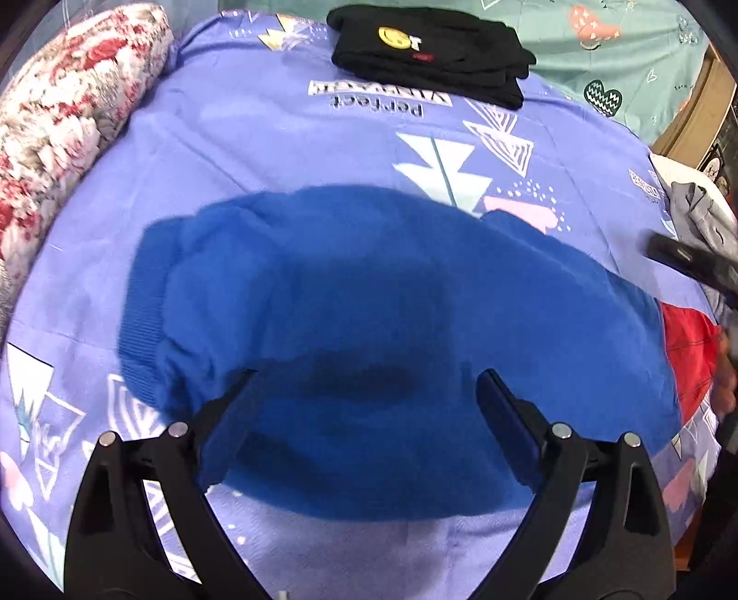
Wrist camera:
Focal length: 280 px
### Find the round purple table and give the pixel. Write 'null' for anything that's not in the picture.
null

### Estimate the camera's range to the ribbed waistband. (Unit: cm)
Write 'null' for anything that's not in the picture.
10.8cm

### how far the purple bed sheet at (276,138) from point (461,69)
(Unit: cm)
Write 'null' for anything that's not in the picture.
23.7cm

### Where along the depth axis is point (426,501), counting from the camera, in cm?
10.4cm

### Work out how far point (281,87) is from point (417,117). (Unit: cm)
16.4cm

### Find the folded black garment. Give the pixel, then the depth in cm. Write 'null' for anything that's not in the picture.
(429,55), 23.7cm

